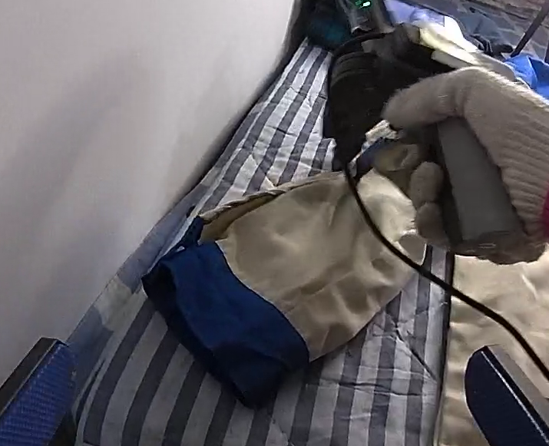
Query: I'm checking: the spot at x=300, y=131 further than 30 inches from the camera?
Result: no
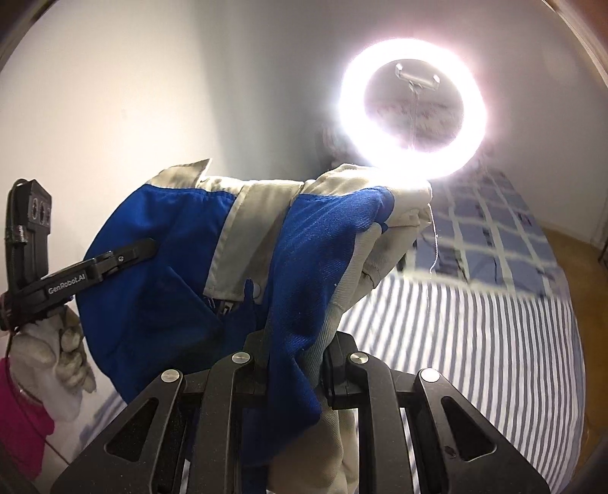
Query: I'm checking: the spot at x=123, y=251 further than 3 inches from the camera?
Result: yes
